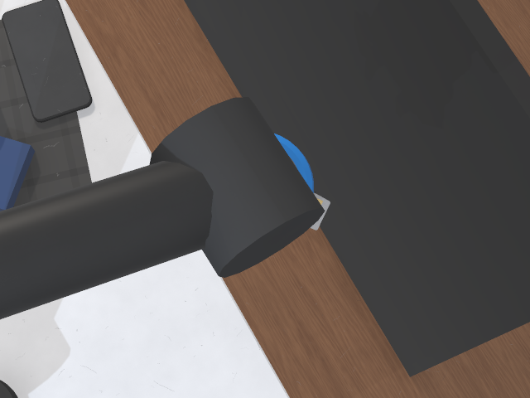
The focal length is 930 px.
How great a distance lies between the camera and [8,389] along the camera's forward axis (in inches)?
39.42

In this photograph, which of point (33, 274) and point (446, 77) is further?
point (446, 77)

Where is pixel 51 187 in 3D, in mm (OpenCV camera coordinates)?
(-250, -13, 1086)

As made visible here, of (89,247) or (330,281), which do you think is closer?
(89,247)

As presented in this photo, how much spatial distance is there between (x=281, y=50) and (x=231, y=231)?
0.87 m

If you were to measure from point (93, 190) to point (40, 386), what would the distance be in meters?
0.58

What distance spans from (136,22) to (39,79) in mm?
787

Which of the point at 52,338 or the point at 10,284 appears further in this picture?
the point at 52,338

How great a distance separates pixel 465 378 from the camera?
5.561ft

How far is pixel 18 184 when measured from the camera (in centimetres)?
107.4

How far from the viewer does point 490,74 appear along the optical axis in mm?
760

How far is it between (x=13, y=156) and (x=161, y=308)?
0.806ft

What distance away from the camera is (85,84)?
1112 mm

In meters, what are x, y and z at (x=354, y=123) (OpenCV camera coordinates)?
(0.116, -0.097, 1.197)

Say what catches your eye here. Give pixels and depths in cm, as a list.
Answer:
- phone [46, 60]: 111.9 cm

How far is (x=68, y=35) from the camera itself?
1.13 m

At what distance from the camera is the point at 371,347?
1.71 metres

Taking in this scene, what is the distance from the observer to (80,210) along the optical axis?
0.50 m
